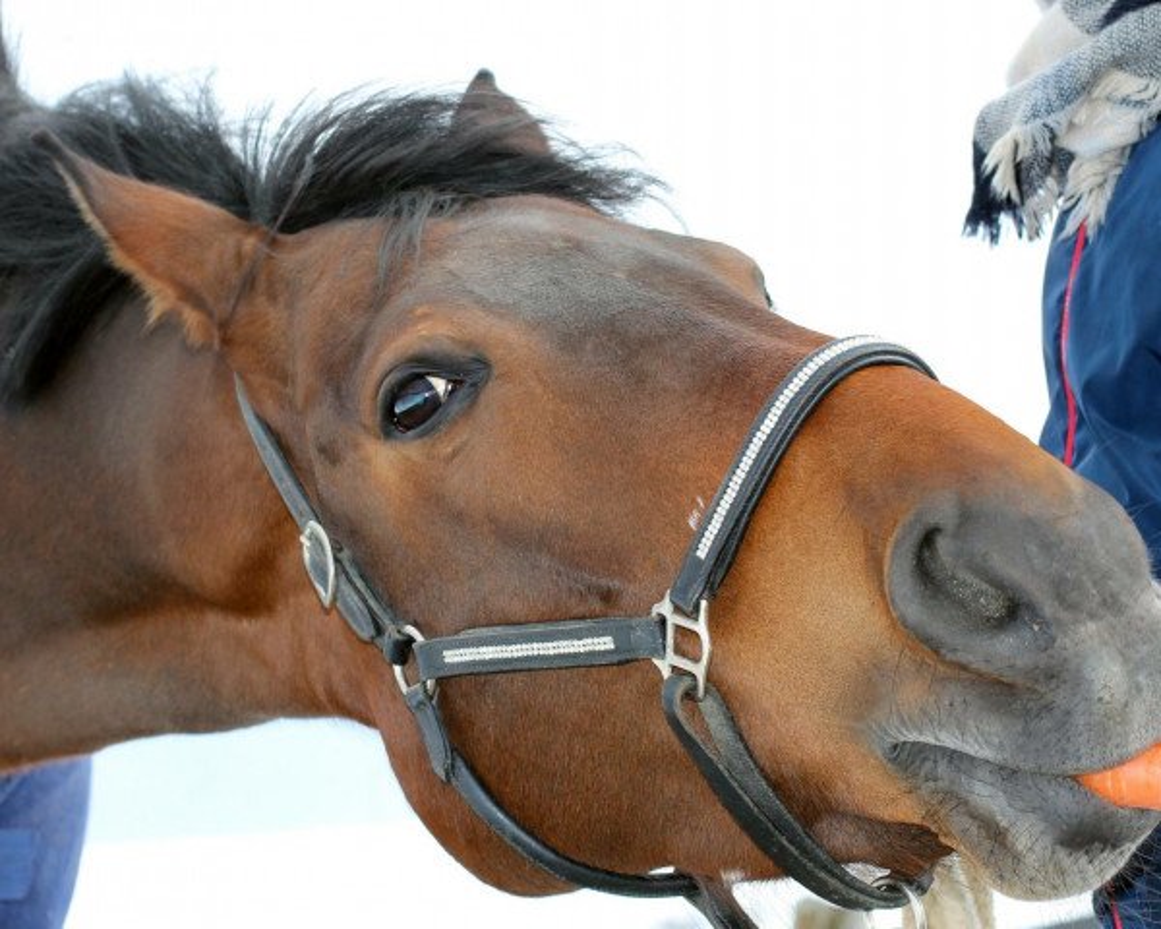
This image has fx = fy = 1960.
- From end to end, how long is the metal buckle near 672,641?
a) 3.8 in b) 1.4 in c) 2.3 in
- c) 2.3 in
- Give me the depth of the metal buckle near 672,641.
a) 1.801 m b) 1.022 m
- b) 1.022 m
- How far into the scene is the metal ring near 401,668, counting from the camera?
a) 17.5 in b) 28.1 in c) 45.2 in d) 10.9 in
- c) 45.2 in
